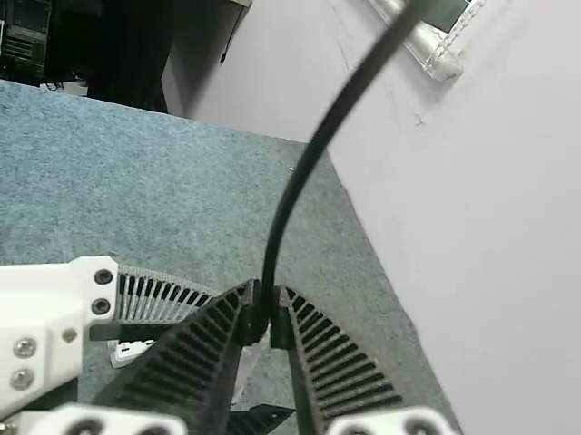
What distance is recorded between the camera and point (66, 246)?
0.423 meters

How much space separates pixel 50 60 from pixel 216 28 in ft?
2.257

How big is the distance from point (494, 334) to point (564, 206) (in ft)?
0.562

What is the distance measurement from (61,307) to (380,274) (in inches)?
21.75

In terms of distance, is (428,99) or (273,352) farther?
(428,99)

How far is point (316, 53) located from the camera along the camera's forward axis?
0.860m

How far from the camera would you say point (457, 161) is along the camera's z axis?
56.1cm

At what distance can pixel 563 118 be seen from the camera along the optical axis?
454 mm

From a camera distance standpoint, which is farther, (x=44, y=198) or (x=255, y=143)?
(x=255, y=143)

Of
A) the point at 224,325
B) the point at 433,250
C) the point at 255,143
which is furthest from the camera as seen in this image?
the point at 255,143

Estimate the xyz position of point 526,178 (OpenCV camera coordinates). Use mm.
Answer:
(265, -47, 482)

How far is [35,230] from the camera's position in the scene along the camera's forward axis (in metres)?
0.418

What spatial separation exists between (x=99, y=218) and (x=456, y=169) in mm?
455

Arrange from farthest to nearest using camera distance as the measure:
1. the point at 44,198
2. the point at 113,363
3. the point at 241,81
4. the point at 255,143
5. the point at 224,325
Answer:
the point at 241,81 > the point at 255,143 > the point at 44,198 > the point at 113,363 > the point at 224,325

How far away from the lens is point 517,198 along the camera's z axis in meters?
0.488

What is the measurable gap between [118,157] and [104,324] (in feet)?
1.448

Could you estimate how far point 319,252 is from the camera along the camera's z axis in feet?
1.974

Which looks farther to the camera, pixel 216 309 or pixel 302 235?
pixel 302 235

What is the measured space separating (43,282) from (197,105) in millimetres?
1406

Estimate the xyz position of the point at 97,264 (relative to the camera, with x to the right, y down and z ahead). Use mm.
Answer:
(-70, 16, 143)

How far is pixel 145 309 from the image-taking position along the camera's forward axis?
0.154 m

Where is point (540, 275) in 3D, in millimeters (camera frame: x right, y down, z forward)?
(269, 64, 460)

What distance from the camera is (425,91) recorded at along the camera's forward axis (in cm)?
61.7
